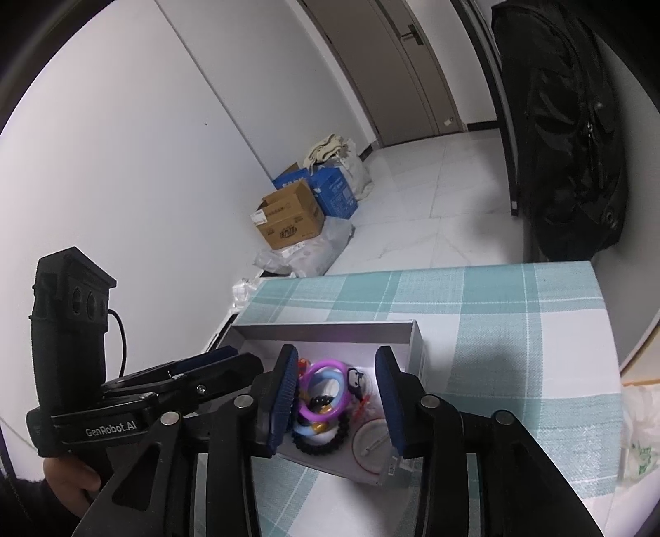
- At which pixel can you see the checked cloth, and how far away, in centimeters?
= (x=515, y=330), 16.5 cm
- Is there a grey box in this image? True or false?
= true
